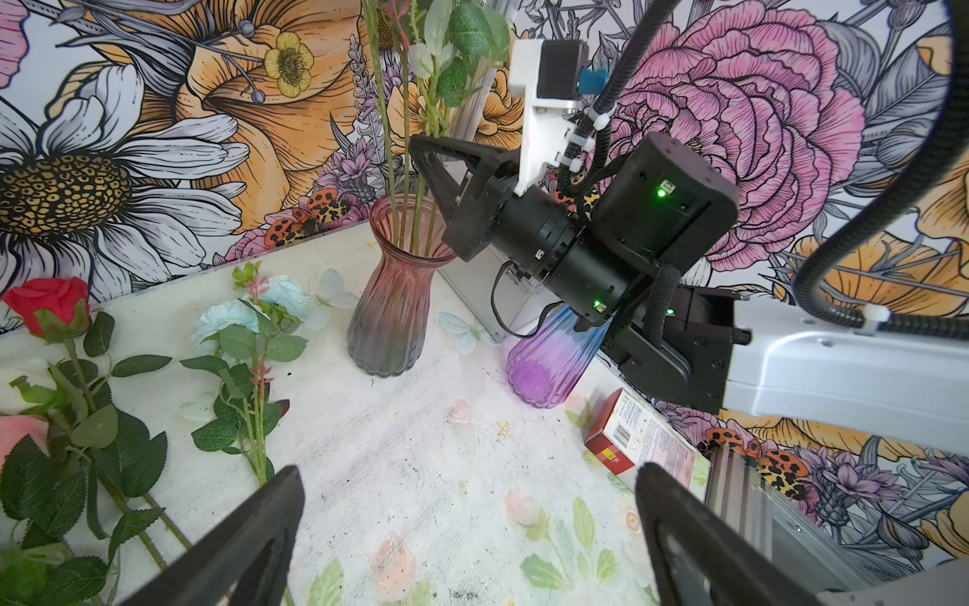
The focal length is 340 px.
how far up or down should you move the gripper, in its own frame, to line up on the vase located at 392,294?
down by 8.2 centimetres
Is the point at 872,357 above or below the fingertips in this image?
above
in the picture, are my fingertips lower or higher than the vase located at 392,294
lower
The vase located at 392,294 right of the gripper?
no
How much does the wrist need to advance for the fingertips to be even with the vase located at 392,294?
~27.3 centimetres
